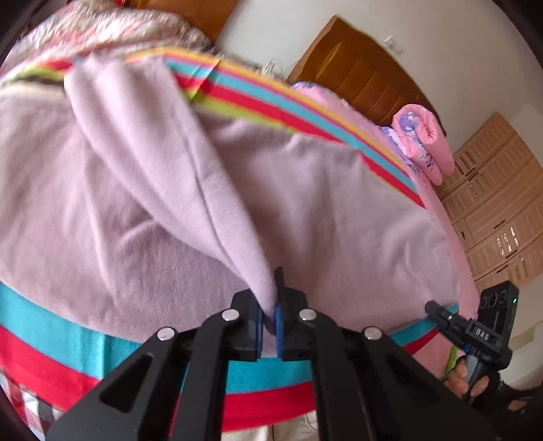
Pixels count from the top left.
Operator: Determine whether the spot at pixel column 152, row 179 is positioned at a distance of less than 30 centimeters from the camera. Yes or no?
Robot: yes
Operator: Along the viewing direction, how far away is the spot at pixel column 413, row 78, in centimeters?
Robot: 118.6 centimeters
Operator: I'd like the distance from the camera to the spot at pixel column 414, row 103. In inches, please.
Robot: 51.2 inches
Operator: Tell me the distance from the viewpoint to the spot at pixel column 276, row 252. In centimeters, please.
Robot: 15.4 centimeters
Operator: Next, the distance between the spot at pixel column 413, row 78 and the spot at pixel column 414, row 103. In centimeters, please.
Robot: 25.0 centimeters
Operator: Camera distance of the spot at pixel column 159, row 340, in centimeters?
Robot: 6.1 centimeters
